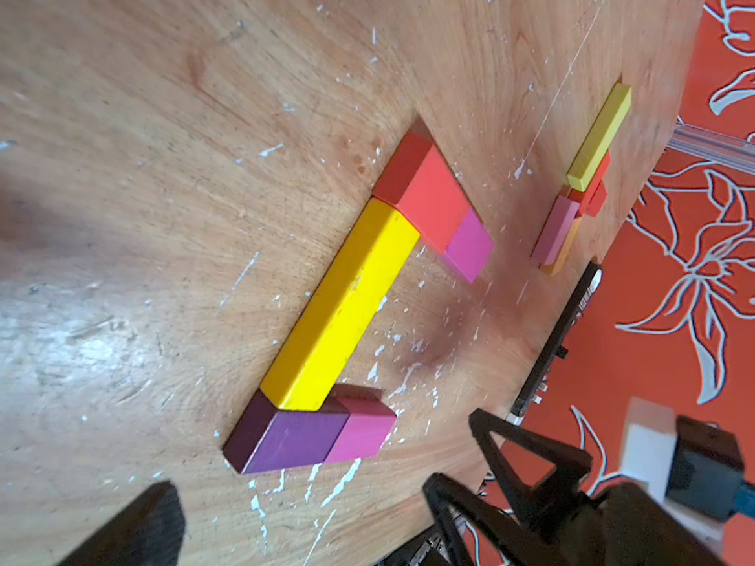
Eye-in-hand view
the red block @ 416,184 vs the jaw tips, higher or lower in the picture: higher
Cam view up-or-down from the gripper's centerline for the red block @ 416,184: up
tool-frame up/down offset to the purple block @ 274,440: down by 5.7 cm
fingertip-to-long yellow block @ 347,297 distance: 9.2 cm
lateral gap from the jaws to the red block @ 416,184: right by 1.1 cm
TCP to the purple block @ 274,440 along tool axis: 6.7 cm
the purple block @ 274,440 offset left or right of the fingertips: left by 4.8 cm
